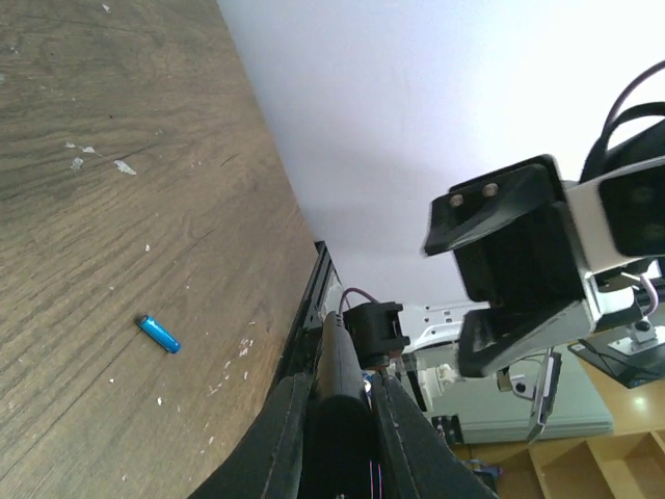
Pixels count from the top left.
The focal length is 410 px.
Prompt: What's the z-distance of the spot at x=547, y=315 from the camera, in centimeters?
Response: I'd estimate 21 centimeters.

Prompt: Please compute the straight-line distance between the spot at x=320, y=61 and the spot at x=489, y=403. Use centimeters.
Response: Approximately 338 centimeters.

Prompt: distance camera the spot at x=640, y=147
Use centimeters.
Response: 25 centimeters from the camera.

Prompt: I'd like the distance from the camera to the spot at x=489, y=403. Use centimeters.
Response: The spot at x=489, y=403 sits about 339 centimeters away.

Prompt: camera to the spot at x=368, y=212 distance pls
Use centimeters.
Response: 84 centimeters or so.

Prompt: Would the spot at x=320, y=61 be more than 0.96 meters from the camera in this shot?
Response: No

